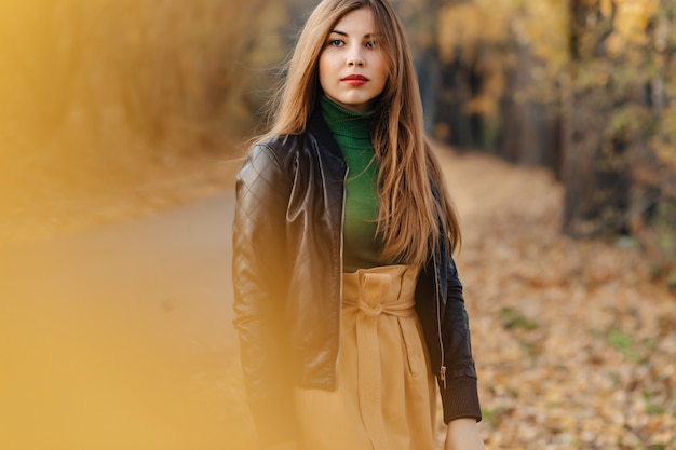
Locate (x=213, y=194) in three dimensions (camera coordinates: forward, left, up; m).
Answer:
(11.76, 1.91, 0.46)

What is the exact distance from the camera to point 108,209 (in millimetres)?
9258

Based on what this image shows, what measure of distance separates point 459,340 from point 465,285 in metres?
7.69

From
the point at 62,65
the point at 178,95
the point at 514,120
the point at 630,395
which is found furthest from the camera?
the point at 514,120

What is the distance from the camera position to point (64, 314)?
556cm

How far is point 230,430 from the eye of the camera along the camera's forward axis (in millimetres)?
3615

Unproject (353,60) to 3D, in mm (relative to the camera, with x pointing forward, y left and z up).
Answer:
(2287, -47, 488)

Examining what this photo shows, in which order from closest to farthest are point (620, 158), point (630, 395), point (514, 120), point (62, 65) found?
point (630, 395)
point (62, 65)
point (620, 158)
point (514, 120)

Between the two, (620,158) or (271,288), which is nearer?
(271,288)

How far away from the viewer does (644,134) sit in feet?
34.3

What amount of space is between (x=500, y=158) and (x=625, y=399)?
81.4 ft

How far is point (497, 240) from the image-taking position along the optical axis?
44.0 ft

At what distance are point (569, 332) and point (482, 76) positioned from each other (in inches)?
803

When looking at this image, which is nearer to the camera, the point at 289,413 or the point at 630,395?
the point at 289,413

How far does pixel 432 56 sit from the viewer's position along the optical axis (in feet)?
94.0

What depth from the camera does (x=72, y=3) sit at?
9.07 m

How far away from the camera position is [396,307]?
7.82 feet

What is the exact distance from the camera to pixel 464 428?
8.00 ft

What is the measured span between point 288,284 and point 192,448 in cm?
156

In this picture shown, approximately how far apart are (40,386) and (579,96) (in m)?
10.2

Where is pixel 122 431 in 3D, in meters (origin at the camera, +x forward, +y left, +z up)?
(3.36, 0.94, -0.90)

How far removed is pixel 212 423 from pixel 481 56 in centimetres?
2304

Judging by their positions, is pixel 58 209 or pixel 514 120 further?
pixel 514 120
